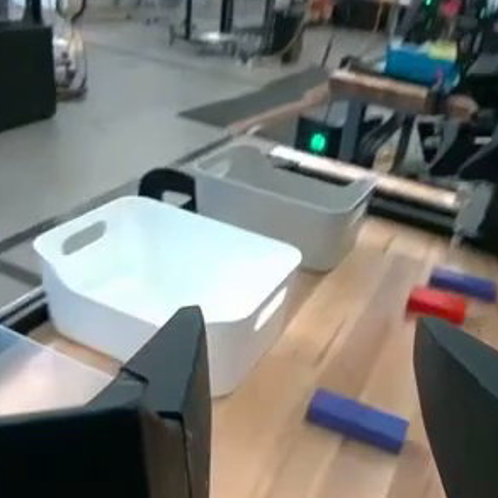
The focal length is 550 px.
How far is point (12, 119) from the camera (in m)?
3.199
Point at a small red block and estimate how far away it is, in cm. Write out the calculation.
Location: (434, 303)
Endpoints: (410, 297), (465, 311)
Size in the image = √((465 − 410)² + (311 − 297)²) = 57 px
Real size ≈ 5.8 cm
Distance from the camera = focal length × real size ÷ size in the image = 550 × 5.8 ÷ 57 = 56.0 cm
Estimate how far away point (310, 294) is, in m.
0.584
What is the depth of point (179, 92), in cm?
439.6
